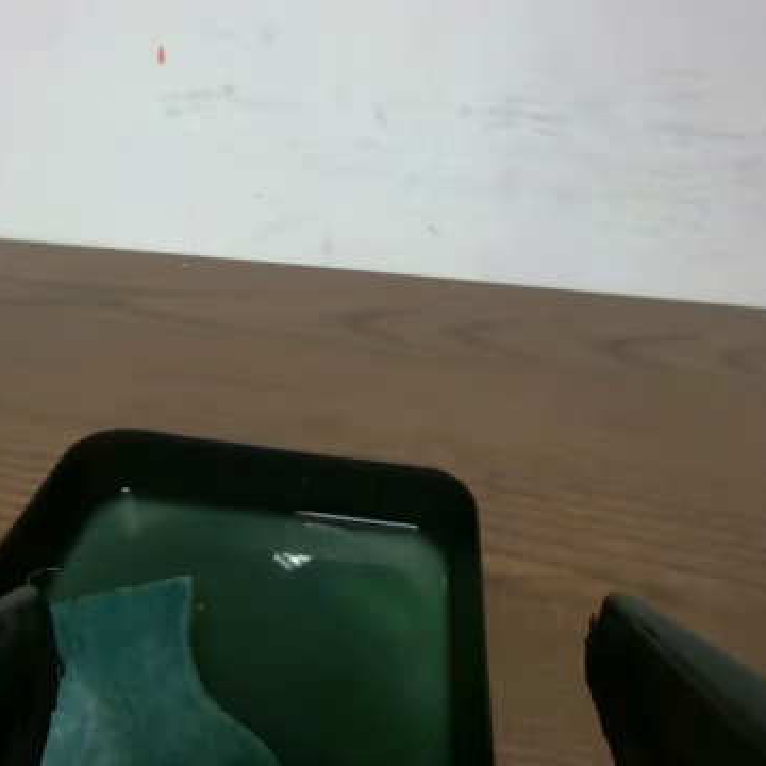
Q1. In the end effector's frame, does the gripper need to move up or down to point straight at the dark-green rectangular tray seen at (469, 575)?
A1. down

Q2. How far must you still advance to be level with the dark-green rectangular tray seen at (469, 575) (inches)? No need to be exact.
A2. 6 in

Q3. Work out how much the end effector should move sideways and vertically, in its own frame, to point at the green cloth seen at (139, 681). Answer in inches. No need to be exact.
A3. left: 2 in and down: 5 in

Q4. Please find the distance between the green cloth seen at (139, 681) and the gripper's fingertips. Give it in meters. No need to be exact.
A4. 0.17 m

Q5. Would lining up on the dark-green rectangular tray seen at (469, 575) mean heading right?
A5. yes

